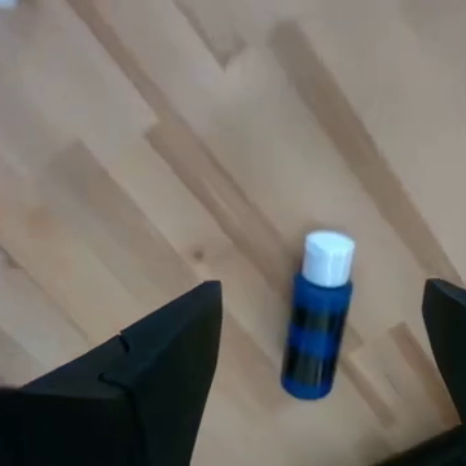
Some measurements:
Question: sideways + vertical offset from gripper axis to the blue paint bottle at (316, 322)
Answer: Right by 2mm, then down by 74mm.

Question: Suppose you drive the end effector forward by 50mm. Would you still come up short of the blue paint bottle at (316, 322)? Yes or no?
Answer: Yes.

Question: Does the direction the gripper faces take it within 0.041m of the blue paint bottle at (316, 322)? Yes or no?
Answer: No.

